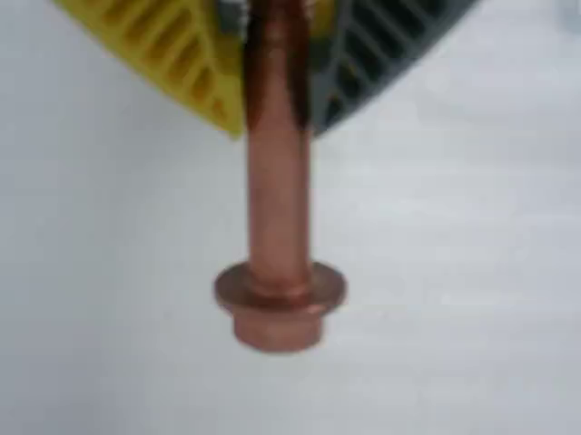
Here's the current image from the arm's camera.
<question>depth from camera for the surface at (x=424, y=216)</question>
<answer>26.0 cm</answer>
<question>Less than 60 cm between the lens and the surface at (x=175, y=207)? (yes/no)</question>
<answer>yes</answer>
<question>camera to the bolt at pixel (x=279, y=227) distance pls</question>
<answer>11.0 cm</answer>
<question>What's the z-distance of the surface at (x=377, y=407) from the camera?</question>
<answer>27.4 cm</answer>
<question>Estimate the distance that separates the bolt at pixel (x=279, y=227) and the surface at (x=424, y=216).</question>
<answer>17.4 cm</answer>
<question>How much distance separates the camera from the surface at (x=499, y=44)?</question>
<answer>24.6 cm</answer>
<question>What depth does the camera see the surface at (x=473, y=285) at?</question>
<answer>26.2 cm</answer>
